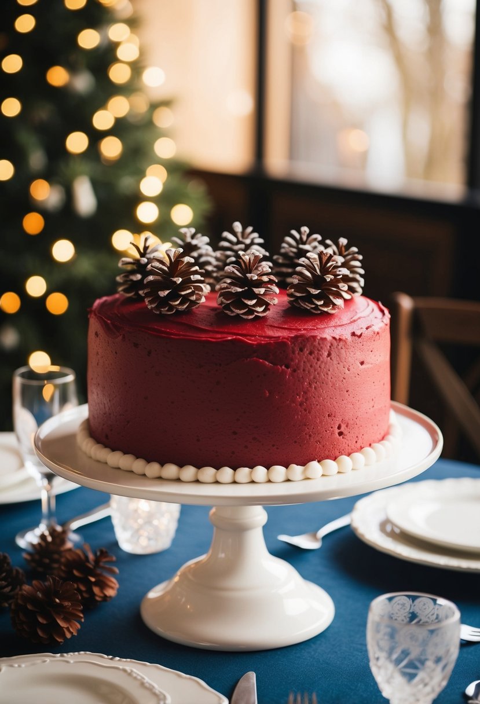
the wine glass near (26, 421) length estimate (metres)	0.153
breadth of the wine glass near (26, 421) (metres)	0.060
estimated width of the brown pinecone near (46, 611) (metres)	0.053
